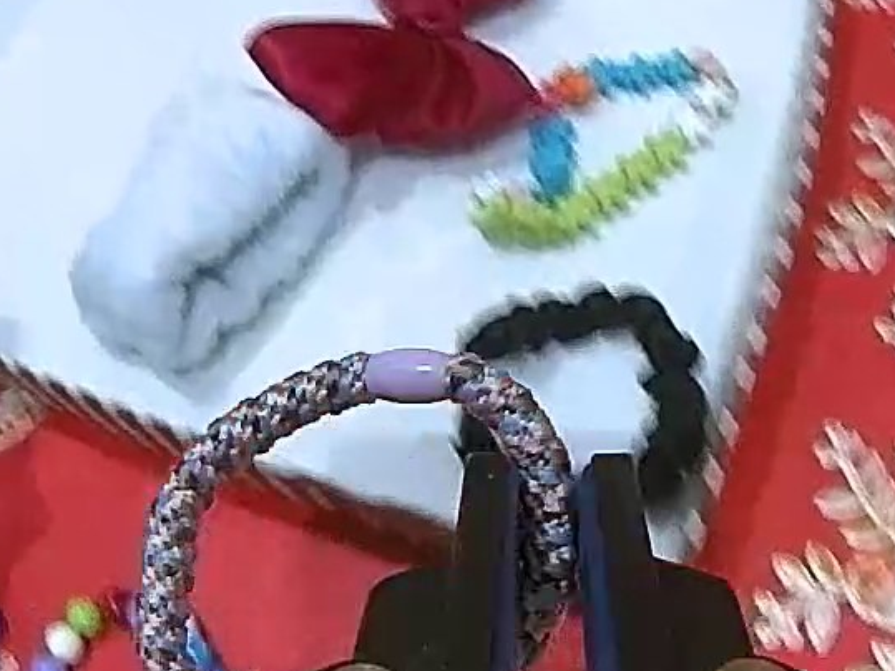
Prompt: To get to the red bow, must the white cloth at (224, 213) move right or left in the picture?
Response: right

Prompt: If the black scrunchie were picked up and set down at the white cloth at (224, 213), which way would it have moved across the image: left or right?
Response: left

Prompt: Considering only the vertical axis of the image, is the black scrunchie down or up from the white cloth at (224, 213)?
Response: down

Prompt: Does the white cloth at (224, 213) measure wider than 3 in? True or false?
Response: false

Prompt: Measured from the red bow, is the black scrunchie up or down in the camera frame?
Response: down

